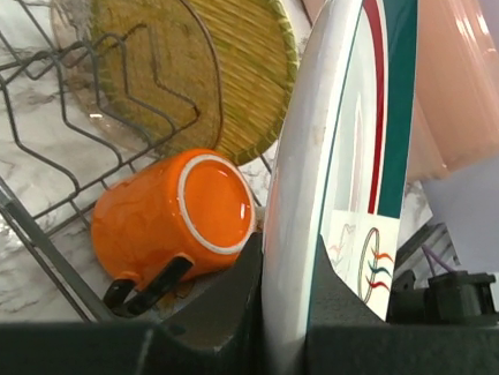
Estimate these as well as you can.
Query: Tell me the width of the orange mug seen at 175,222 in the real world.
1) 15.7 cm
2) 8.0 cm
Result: 2) 8.0 cm
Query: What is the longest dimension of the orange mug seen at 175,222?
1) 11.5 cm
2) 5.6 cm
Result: 1) 11.5 cm
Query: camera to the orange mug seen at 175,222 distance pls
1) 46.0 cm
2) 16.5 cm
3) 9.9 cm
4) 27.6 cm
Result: 4) 27.6 cm
